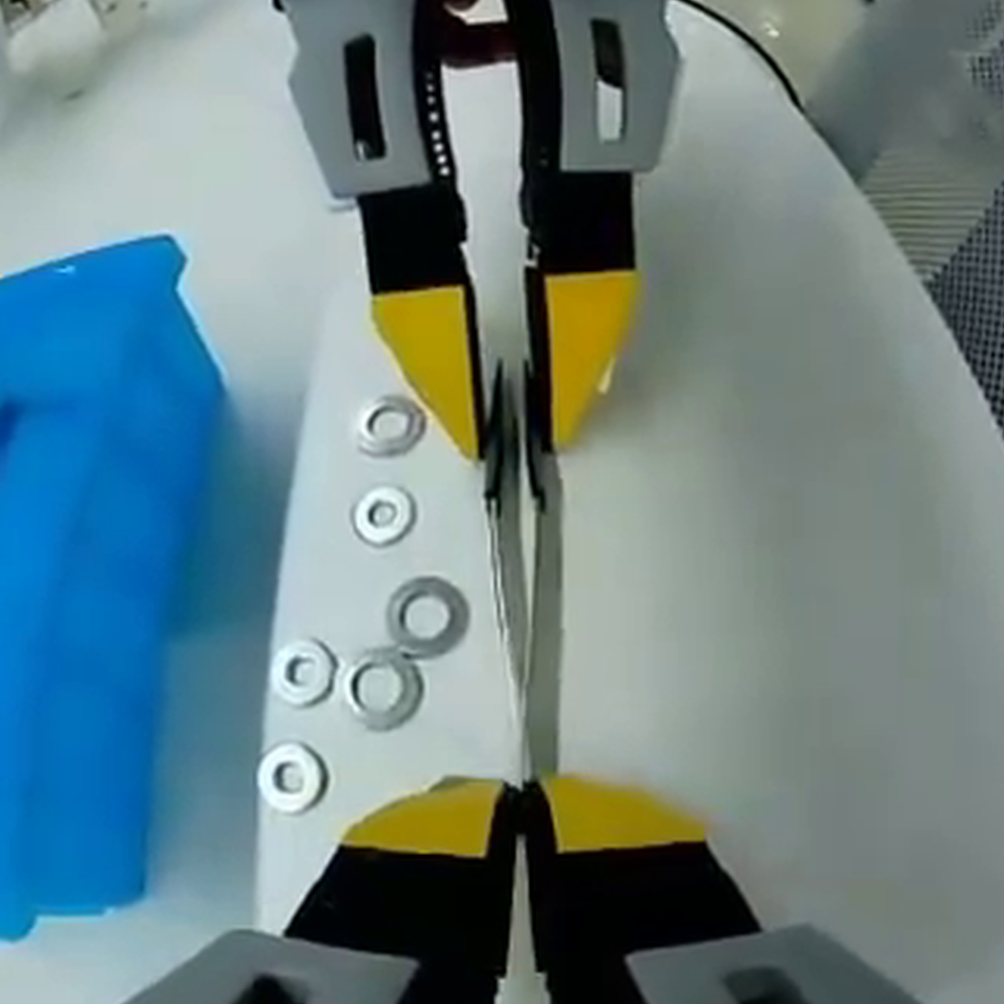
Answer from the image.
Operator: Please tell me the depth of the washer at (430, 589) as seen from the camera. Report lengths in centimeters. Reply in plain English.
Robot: About 15.1 centimetres.
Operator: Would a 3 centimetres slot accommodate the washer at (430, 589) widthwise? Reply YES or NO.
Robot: YES
